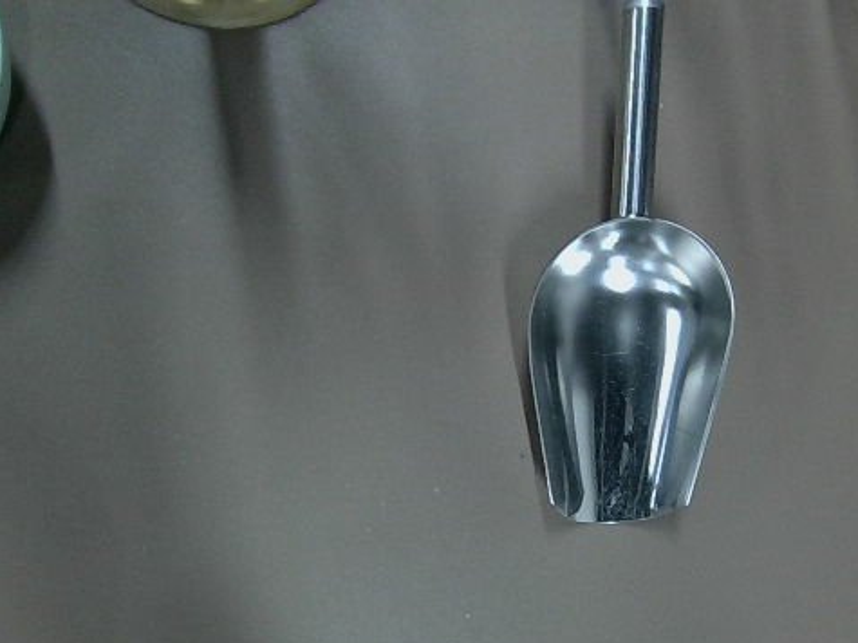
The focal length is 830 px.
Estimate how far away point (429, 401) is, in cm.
40.7
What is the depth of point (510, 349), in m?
0.413
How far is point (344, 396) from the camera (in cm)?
40.1
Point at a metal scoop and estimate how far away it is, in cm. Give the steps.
Pixel: (631, 320)
Edge pixels: (555, 260), (719, 260)
Size in pixels = 719 − 555 = 164 px
Real size ≈ 7.4 cm
Distance = focal length × real size / size in pixels = 830 × 7.4 / 164 = 37.5 cm
